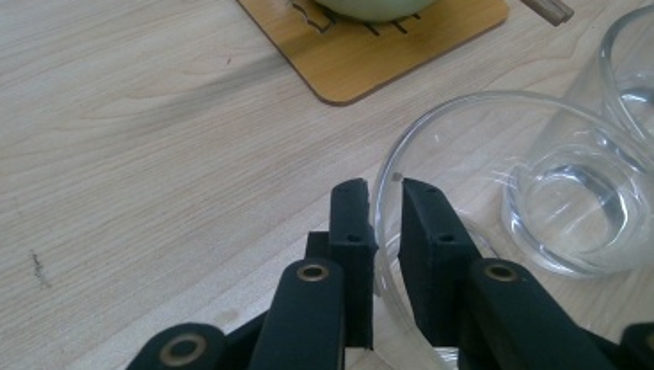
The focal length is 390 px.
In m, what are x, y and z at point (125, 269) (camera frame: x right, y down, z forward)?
(-0.082, 0.034, 0.159)

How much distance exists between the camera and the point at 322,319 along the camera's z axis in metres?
0.061

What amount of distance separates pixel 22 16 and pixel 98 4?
4.0 centimetres

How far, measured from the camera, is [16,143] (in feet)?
0.604

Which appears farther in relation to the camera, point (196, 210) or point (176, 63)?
point (176, 63)

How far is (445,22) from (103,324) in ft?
0.753

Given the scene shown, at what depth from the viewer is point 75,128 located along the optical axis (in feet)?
0.619

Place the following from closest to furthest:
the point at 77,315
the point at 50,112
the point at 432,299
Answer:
the point at 432,299
the point at 77,315
the point at 50,112

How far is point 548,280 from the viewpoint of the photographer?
0.158m

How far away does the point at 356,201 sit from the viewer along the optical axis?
0.311 feet

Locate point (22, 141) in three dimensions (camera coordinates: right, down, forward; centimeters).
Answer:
(-14.2, -2.0, 18.5)

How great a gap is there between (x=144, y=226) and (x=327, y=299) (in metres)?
0.128

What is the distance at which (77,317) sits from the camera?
150 mm

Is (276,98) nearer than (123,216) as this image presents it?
No

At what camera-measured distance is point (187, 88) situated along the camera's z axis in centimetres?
20.2

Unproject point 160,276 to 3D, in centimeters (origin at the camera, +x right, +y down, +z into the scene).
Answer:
(-6.7, 3.7, 15.8)

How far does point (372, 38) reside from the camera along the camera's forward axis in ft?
0.716

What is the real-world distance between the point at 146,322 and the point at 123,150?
0.082 meters

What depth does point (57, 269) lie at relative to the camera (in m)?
0.158

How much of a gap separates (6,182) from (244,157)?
0.342 feet

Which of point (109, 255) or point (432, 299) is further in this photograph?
point (109, 255)

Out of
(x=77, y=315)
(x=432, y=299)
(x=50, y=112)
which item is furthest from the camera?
(x=50, y=112)
